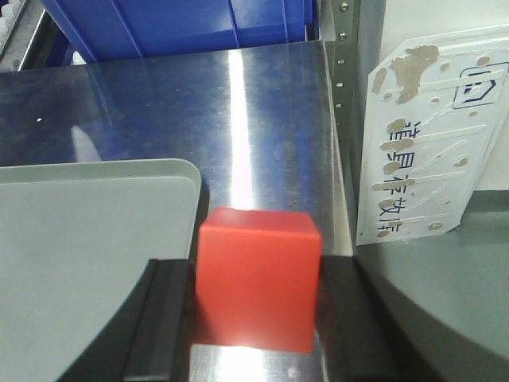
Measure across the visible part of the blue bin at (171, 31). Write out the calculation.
Physical size ≈ 31.5 cm
Edge pixels: (63, 31), (304, 31)
Size in pixels = 304 − 63 = 241 px
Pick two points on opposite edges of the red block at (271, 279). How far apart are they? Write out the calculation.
Physical size ≈ 3.1 cm
Edge pixels: (197, 273), (316, 284)
Size in pixels = √((316 − 197)² + (284 − 273)²) = 120 px
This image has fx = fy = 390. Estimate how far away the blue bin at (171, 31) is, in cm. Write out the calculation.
Distance from the camera = focal length × physical size ÷ size in pixels = 390 × 31.5 ÷ 241 = 51.0 cm
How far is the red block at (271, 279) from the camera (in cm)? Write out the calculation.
Distance from the camera = focal length × physical size ÷ size in pixels = 390 × 3.1 ÷ 120 = 10.1 cm
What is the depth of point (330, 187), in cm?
35.3
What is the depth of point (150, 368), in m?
0.073
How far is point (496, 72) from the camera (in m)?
0.763
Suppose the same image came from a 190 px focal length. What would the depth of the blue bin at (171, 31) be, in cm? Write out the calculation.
Distance from the camera = focal length × physical size ÷ size in pixels = 190 × 31.5 ÷ 241 = 24.8 cm
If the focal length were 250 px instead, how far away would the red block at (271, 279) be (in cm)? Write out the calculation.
Distance from the camera = focal length × physical size ÷ size in pixels = 250 × 3.1 ÷ 120 = 6.5 cm
